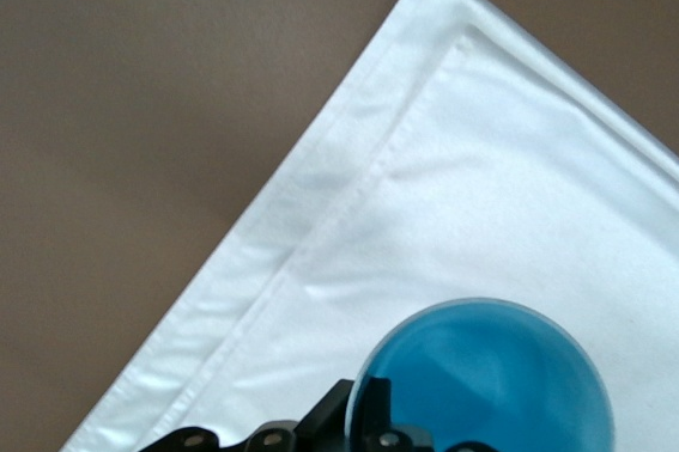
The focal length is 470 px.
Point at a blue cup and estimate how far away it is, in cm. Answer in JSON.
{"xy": [480, 370], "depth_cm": 18.3}
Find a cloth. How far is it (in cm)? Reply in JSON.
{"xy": [464, 169], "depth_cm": 28.6}
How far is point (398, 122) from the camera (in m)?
0.284
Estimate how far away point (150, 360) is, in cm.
32.3
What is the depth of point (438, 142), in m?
0.284
